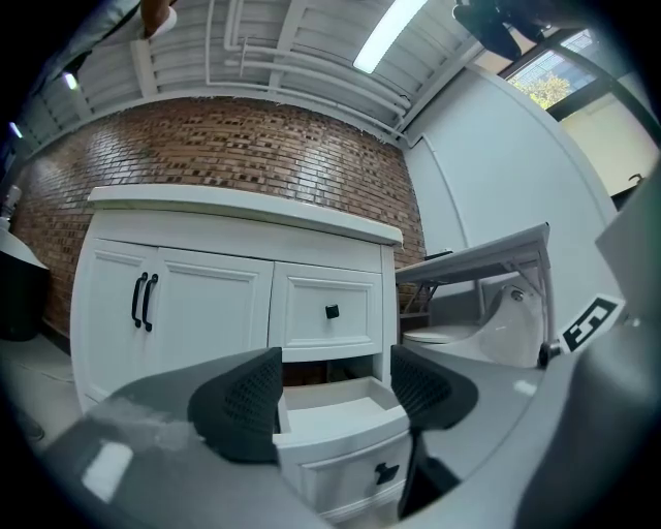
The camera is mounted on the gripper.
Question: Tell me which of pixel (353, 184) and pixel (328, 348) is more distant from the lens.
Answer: It would be pixel (353, 184).

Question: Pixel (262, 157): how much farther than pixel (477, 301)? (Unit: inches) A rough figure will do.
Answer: About 7 inches further away.

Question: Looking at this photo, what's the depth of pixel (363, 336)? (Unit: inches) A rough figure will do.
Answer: Estimated at 15 inches.

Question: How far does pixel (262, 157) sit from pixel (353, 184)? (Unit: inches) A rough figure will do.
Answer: 27 inches or so.

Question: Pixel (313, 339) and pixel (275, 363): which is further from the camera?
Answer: Pixel (313, 339) is farther.

